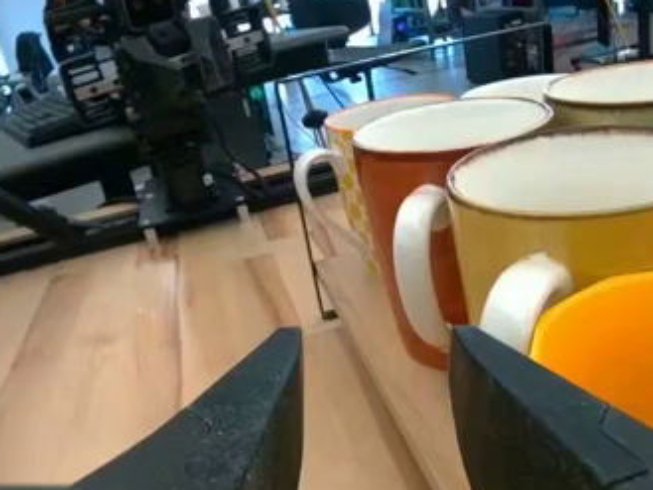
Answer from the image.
camera proximity pixel (66, 20) vs the yellow mug @ (588, 219) - the yellow mug @ (588, 219)
pixel (388, 187) distance from pixel (66, 20) - 16 inches
measured distance pixel (554, 348) to pixel (513, 280) - 1 inch
pixel (120, 56) or pixel (554, 348) in front - pixel (554, 348)
distance camera to pixel (505, 310) - 7 inches
